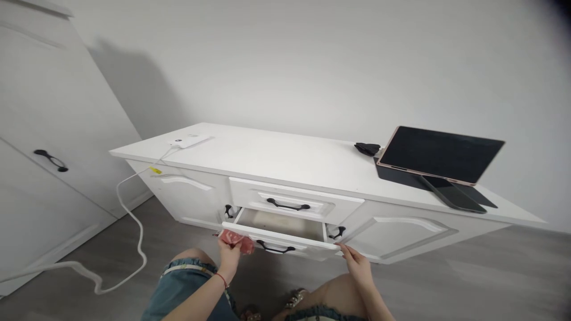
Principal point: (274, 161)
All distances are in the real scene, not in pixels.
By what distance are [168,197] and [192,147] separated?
39.7cm

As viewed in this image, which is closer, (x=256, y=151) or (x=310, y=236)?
(x=256, y=151)

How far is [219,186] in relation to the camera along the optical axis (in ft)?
1.591

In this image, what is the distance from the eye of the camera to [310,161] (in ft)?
1.643

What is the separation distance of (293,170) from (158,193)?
647 mm

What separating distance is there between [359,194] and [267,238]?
35.9cm

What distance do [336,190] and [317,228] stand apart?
0.404m

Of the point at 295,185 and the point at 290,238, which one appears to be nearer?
the point at 295,185

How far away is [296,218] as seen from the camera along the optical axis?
0.661 metres

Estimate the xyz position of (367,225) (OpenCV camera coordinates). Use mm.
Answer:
(337, 308, 500)

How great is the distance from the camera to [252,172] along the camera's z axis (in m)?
0.402

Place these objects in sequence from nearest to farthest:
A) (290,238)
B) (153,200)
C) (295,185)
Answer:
(295,185) → (290,238) → (153,200)

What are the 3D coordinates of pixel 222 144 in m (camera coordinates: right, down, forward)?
(-0.216, -0.095, 0.580)

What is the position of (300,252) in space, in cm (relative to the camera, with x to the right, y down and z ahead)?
(9.8, 44.7, 51.1)

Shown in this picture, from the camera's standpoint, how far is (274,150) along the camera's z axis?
56.6cm

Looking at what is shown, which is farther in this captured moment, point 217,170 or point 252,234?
point 252,234

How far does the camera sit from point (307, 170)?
439 mm

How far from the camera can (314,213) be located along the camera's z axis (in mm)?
467

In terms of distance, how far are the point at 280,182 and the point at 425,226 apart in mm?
508

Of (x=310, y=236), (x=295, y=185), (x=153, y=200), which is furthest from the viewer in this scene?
(x=153, y=200)

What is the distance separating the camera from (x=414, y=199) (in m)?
0.365

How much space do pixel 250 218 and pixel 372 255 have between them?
2.092ft

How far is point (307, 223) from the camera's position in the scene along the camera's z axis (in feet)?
2.141
